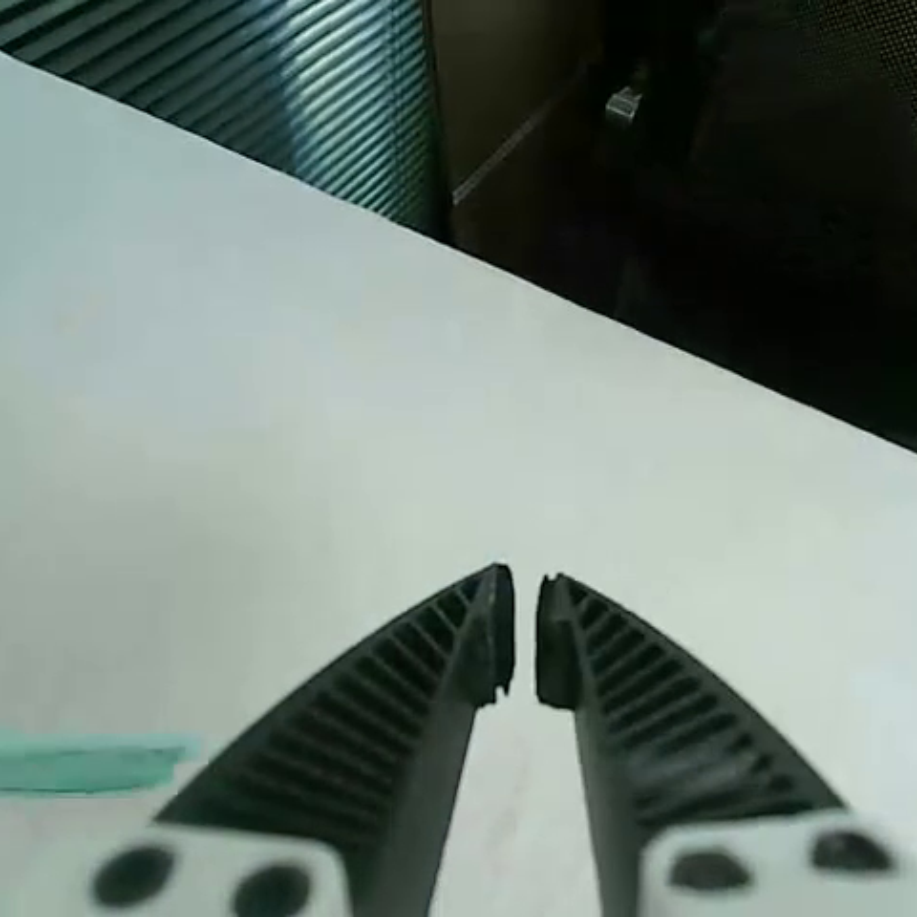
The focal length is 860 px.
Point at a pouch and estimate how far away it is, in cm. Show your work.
Location: (58, 767)
Edges: (64, 794), (65, 739)
Span in the image = sqrt((65 - 64)^2 + (794 - 739)^2) = 55 px
Physical span: about 2.0 cm
Distance from the camera = focal length * physical span / span in the image = 860 * 2.0 / 55 = 31.3 cm
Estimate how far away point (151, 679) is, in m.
0.34
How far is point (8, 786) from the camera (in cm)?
31.6
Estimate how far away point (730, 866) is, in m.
0.08
